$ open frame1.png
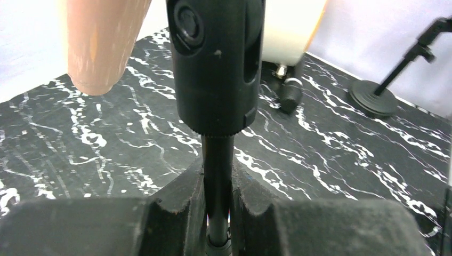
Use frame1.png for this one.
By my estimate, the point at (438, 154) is 18 in from the camera.
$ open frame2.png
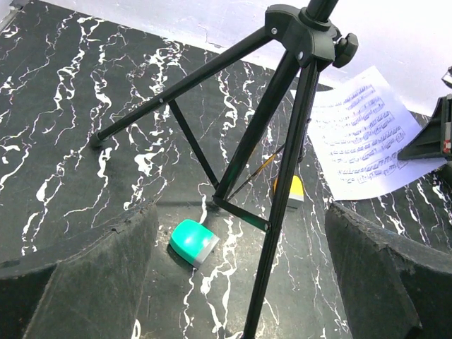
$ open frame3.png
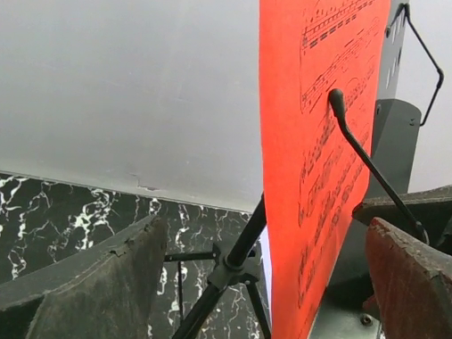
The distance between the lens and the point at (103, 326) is 4 in.
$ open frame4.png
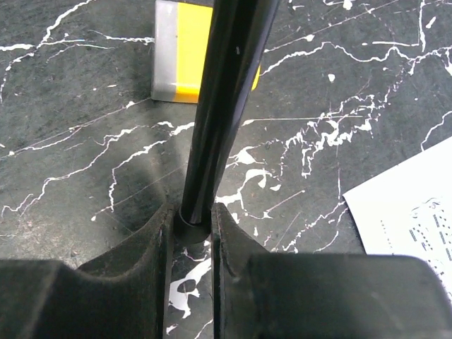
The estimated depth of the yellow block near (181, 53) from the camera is 5 in.
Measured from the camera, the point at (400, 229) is 8 in away.
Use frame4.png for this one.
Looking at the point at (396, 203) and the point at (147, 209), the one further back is the point at (396, 203).
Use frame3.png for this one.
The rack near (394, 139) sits 15 in from the camera.
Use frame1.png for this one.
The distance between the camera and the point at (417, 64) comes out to 21 in.
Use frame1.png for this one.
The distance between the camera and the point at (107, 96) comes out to 17 in.
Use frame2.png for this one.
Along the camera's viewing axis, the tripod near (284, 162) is 10 in out.
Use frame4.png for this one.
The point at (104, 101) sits 6 in from the camera.
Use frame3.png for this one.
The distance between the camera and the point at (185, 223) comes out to 33 in.
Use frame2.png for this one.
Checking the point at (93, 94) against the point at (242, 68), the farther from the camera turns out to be the point at (242, 68).
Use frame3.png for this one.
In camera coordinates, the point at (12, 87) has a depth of 28 in.
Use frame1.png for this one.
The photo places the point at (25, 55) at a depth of 16 in.
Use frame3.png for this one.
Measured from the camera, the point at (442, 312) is 3 in away.
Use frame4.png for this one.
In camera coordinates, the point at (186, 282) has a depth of 6 in.
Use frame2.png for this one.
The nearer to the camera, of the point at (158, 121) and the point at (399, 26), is the point at (158, 121).
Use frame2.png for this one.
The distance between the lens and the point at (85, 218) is 15 in.
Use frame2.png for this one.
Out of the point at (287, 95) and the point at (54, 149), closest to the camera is the point at (54, 149).
